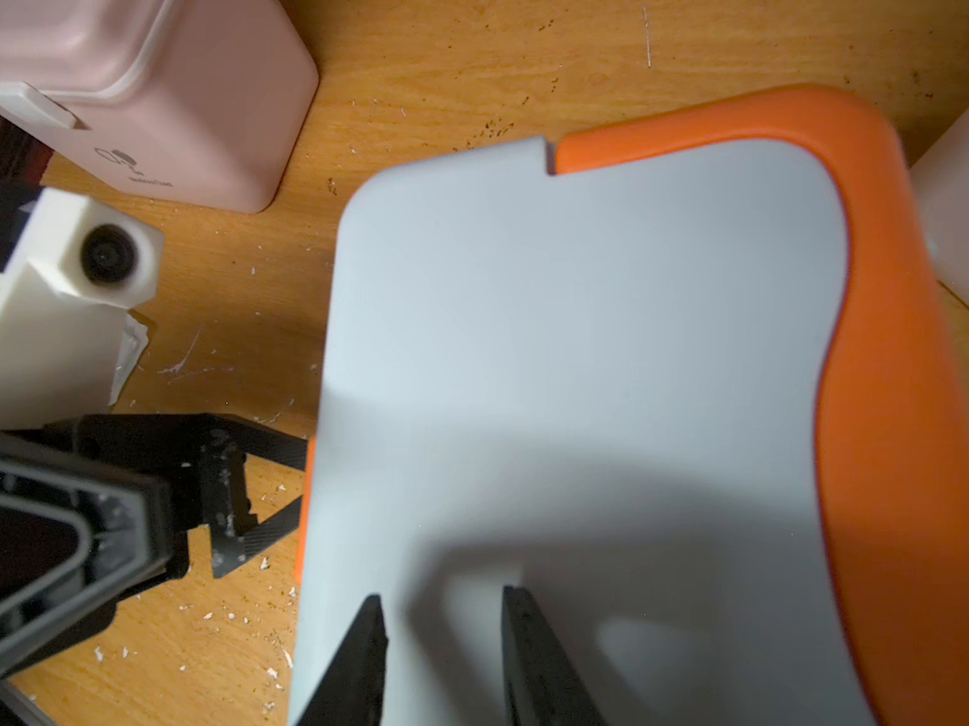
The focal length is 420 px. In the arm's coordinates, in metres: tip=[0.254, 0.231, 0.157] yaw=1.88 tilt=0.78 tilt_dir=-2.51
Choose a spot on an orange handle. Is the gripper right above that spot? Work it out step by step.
Orange handle: at (905, 393)
Spot straight below the gripper: (439, 614)
Error right in the image ≈ 0.092 m
Error up in the image ≈ 0.042 m
Image right, in the arm's axes = (cos(yaw), sin(yaw)) = (cos(1.88), sin(1.88)) = (-0.304, 0.953)
Image up, in the arm's axes = (-sin(yaw), cos(yaw)) = (-0.953, -0.304)
Move = error right × image right + error up × image up = 0.092 × (-0.304, 0.953) + 0.042 × (-0.953, -0.304) = (-0.068, 0.075) m
New position = tip + move = (0.254, 0.231) + (-0.068, 0.075) = (0.186, 0.306) m
Distance to move = √((-0.068)² + 0.075²) = 0.101 m
Lined up (within 0.02 m)? 0.101 ≥ 0.02, so no
